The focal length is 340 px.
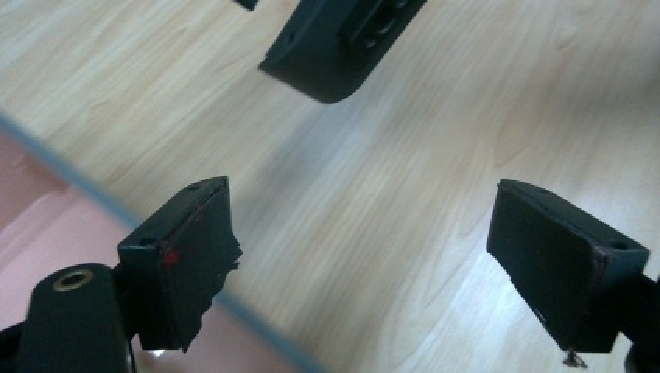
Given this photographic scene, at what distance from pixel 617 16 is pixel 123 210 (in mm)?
418

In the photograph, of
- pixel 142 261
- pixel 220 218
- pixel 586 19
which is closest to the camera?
pixel 142 261

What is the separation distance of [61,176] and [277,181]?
158mm

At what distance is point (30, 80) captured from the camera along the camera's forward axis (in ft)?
0.919

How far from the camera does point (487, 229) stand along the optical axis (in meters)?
0.213

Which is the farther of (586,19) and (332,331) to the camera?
(586,19)

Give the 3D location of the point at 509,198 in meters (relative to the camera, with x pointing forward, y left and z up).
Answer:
(0.091, -0.049, -0.003)

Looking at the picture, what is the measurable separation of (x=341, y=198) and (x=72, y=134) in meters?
0.213

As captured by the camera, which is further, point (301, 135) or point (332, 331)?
point (301, 135)

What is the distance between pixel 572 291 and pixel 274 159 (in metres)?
0.196

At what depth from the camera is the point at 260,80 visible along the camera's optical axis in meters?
0.270

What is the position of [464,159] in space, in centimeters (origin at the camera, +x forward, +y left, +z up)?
(23.4, -9.5, 1.9)

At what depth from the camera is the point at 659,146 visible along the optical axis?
23.2 cm

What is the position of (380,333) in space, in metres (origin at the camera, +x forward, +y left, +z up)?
(0.191, -0.030, -0.084)

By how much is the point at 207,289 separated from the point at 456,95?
9.23 inches

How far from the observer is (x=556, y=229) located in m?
0.075

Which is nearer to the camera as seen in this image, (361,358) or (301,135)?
(361,358)

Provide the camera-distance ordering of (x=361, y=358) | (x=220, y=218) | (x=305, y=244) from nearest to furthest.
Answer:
(x=220, y=218), (x=361, y=358), (x=305, y=244)

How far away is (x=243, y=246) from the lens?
21.6 centimetres

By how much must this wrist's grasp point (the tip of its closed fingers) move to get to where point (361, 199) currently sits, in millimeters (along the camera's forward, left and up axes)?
(112, -12, -2)

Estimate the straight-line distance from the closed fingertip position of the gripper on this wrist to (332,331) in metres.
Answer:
0.112

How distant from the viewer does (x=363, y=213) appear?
221mm

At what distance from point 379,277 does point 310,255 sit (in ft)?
0.145

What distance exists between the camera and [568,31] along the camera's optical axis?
27.8 cm

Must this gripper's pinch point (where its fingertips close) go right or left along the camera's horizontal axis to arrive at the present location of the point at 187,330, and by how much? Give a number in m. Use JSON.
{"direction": "left", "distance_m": 0.042}

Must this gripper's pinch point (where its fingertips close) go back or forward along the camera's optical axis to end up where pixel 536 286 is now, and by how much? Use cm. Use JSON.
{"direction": "back", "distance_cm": 3.1}

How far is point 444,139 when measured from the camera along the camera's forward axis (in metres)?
0.241
